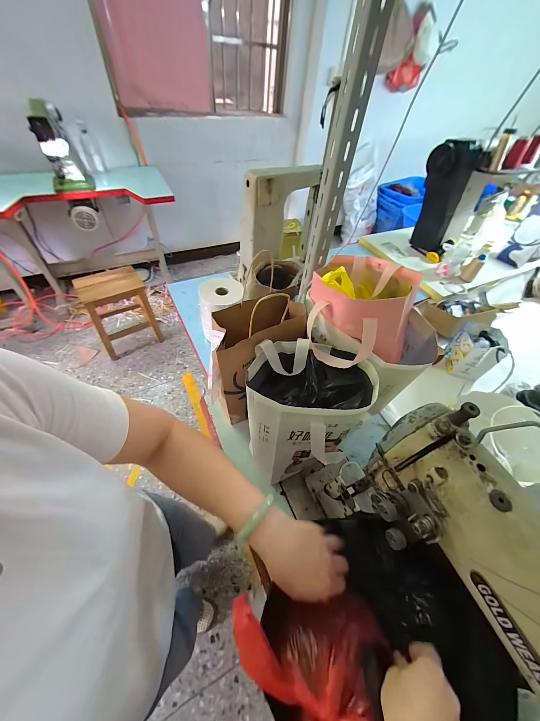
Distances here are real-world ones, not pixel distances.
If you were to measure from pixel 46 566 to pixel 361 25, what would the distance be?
67.8cm

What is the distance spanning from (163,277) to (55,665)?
2317 mm

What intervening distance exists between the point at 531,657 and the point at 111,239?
2.476 metres

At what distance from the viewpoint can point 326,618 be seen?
34.5 centimetres

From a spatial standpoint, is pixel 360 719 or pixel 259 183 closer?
pixel 360 719

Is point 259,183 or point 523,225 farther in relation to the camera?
point 523,225

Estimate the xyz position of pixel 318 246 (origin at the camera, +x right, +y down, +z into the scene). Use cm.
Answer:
(10.2, -23.9, 55.1)

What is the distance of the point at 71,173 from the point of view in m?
1.481

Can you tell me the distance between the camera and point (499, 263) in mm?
1420

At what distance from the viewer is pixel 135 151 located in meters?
1.724

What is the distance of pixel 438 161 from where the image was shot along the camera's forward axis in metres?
1.132

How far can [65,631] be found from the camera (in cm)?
17.9

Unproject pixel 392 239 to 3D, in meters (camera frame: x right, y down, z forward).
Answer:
(0.661, -0.654, 1.424)

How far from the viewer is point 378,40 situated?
1.193 feet

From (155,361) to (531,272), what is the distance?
2225 millimetres

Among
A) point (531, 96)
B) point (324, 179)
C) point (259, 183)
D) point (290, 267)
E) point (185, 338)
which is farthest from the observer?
point (185, 338)

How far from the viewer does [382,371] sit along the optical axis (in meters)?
0.498

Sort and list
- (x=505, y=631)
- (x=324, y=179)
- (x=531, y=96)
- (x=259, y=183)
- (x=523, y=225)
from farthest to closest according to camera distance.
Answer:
(x=523, y=225), (x=531, y=96), (x=259, y=183), (x=324, y=179), (x=505, y=631)

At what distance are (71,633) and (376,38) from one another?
0.707m

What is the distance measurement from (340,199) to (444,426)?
0.430m

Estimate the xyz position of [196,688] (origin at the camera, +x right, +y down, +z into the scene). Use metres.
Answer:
(-0.252, 1.123, 0.904)

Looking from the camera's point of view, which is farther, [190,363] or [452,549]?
[190,363]

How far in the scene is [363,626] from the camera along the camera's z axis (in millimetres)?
340
